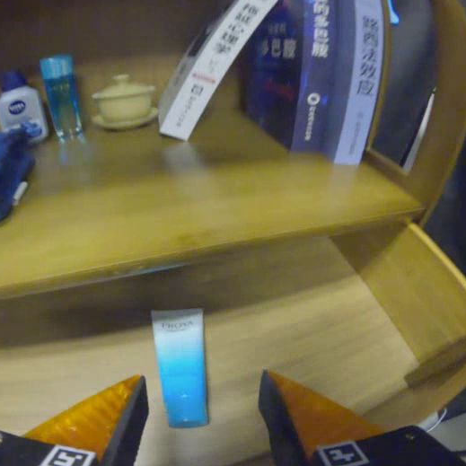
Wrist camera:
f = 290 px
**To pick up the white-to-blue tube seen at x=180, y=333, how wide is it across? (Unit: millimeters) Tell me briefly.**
The width across the white-to-blue tube seen at x=180, y=333 works out to 36 millimeters.

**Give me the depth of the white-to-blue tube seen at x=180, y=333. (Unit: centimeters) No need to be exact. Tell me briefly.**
Along the camera's viewing axis, the white-to-blue tube seen at x=180, y=333 is 25 centimeters out.

